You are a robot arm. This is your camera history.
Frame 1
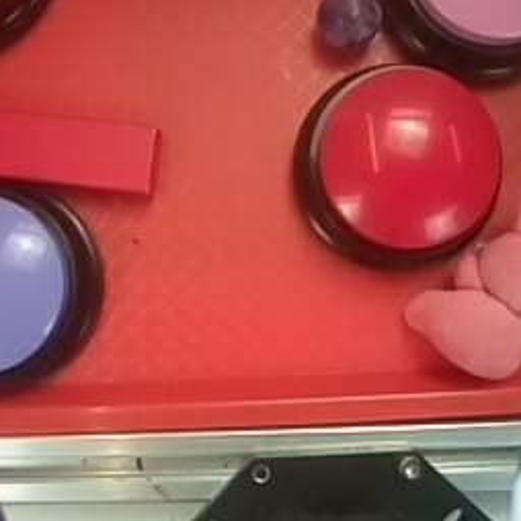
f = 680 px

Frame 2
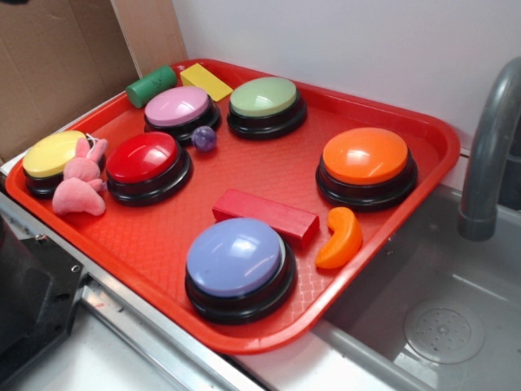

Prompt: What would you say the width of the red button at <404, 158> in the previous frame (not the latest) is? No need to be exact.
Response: 84mm.

